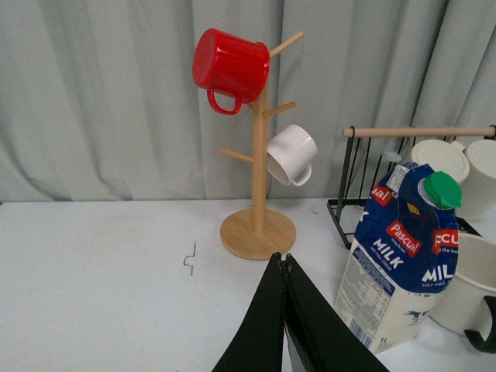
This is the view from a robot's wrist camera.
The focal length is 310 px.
Question: Two boxes are each made to snugly fit one item, the cap at (443, 190) or the cup. Which box is made for the cup, the smaller box or the bigger box? Format: JSON
Answer: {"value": "the bigger box"}

Question: Would a sleeve tailored to the cup be too loose on the cap at (443, 190)? Format: JSON
Answer: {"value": "yes"}

Question: Scanning the image like a line of English text, which would you come to first, the cup or the cap at (443, 190)? Format: JSON
Answer: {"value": "the cup"}

Question: Cutting a strip off one side of this photo to lose the cap at (443, 190) but keep the cup, which side should I cut, left or right? Format: JSON
Answer: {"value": "right"}

Question: In a camera coordinate system whose z axis points into the scene, would the cap at (443, 190) sit at a higher z than the cup? Format: JSON
Answer: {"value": "no"}

